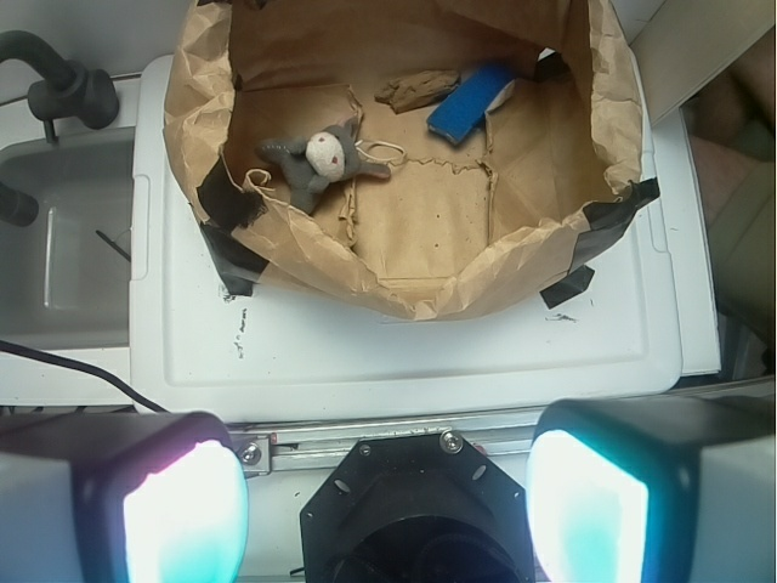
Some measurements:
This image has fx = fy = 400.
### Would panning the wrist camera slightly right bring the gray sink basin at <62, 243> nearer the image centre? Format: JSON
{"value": "no"}

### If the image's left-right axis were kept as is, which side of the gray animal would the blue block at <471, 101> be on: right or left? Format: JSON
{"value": "right"}

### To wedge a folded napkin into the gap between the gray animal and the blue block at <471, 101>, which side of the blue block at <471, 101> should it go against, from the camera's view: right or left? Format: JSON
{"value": "left"}

